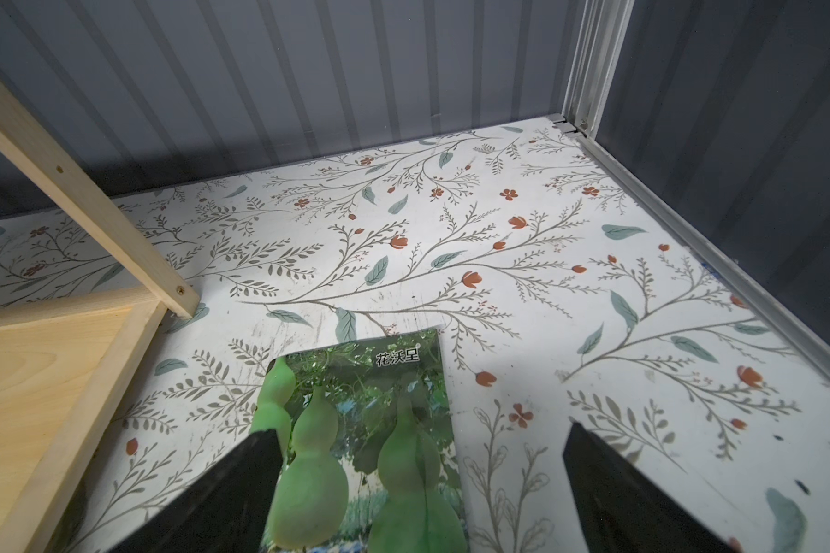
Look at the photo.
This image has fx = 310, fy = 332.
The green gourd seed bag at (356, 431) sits 97 mm from the gripper's fingertips.
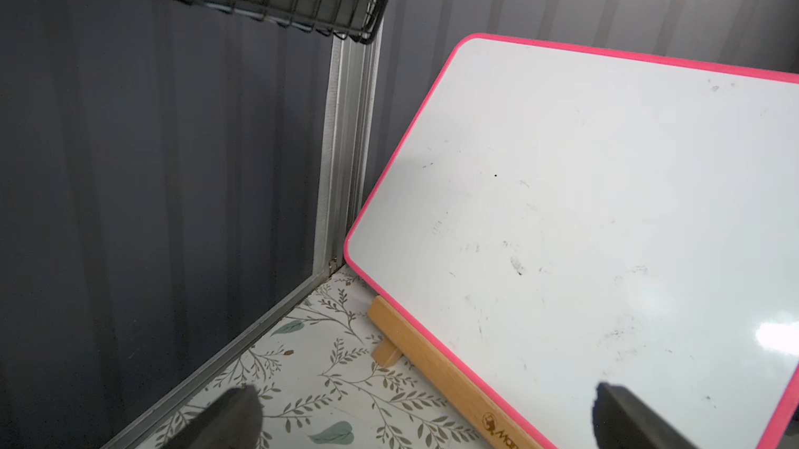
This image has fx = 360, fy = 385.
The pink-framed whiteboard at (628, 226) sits 216 mm from the gripper's fingertips.
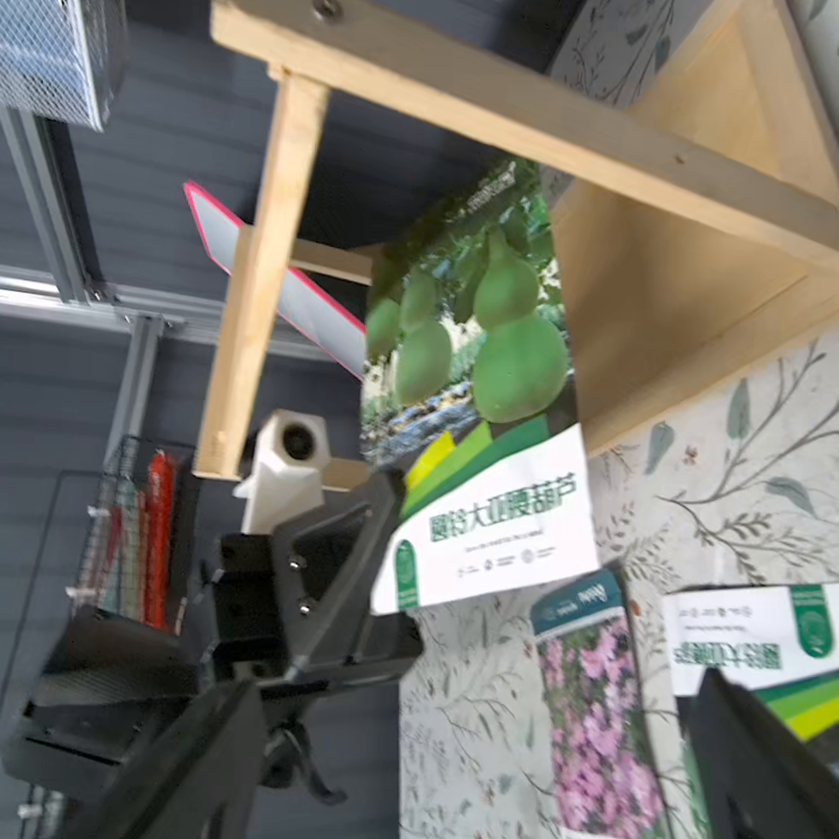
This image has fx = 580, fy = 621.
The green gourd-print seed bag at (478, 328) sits 169 mm from the gripper's fingertips.
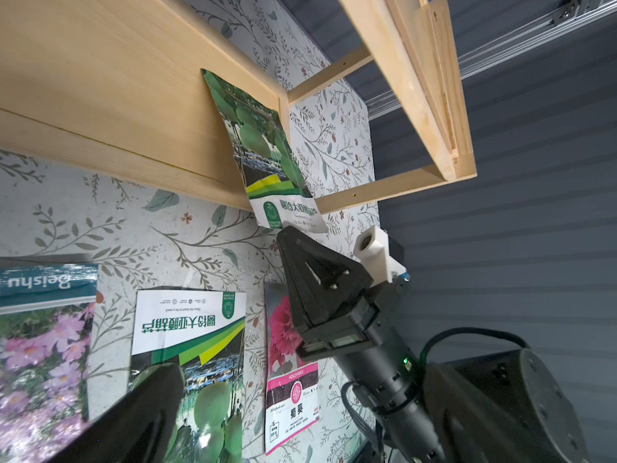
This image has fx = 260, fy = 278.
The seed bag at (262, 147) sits 224 mm from the gripper's fingertips.
